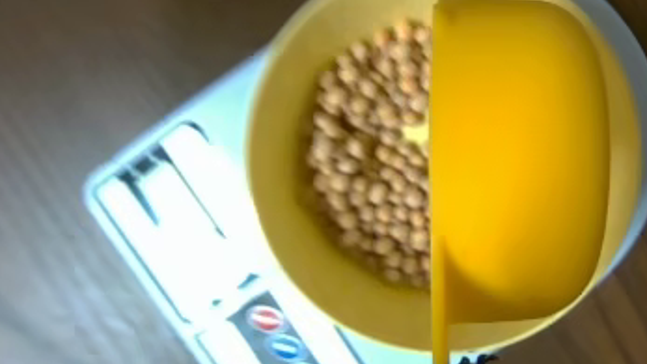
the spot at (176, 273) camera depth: 10.4 inches
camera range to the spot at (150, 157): 10.3 inches
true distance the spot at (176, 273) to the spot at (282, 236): 3.4 inches
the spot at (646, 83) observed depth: 8.2 inches
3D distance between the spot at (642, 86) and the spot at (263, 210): 5.6 inches
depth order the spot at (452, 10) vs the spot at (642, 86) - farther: The spot at (642, 86)
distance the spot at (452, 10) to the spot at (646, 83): 5.7 inches
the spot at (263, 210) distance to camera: 7.6 inches
